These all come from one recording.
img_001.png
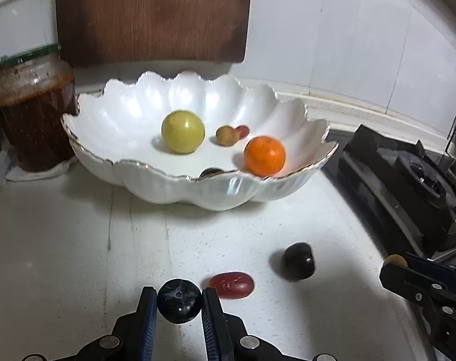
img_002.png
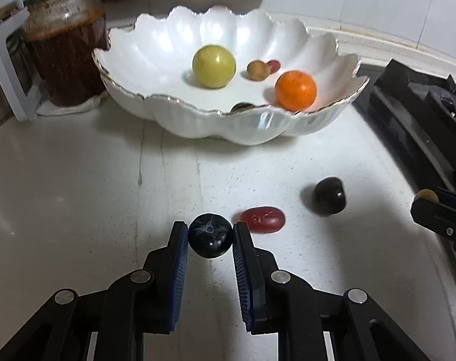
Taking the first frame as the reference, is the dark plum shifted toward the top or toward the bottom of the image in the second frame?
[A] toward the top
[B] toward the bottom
[A]
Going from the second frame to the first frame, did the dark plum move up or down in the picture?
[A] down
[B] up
[A]
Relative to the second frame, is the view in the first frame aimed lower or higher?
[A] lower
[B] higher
[B]
